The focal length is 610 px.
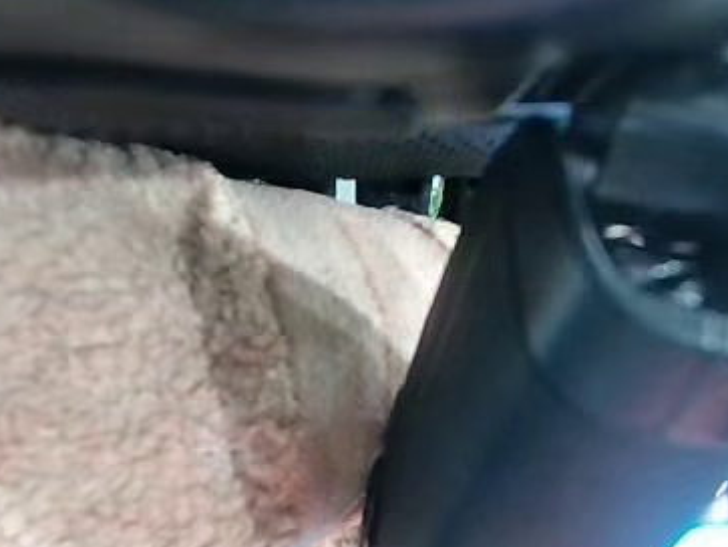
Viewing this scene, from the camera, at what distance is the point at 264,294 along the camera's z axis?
0.217 ft

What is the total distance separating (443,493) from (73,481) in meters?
0.039

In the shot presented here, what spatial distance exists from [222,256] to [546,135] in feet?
0.113

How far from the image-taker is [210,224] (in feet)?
0.216

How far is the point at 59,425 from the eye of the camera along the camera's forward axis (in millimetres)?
61

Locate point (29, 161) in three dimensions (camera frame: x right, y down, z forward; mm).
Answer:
(-35, -12, 64)

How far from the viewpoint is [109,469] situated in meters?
0.062

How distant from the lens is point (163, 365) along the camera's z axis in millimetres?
64

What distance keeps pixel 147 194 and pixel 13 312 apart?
18 mm

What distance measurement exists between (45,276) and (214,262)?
0.056ft

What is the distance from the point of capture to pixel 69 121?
6.2 cm

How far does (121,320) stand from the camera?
6.3 cm

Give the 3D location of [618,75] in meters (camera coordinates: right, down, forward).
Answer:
(0.021, -0.016, 0.052)

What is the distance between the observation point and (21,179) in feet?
0.209

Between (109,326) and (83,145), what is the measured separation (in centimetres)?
2.0

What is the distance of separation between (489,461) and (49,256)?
50 millimetres

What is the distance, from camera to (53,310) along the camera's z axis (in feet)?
0.202

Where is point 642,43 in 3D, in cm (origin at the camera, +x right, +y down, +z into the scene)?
(2.2, -1.8, 5.0)
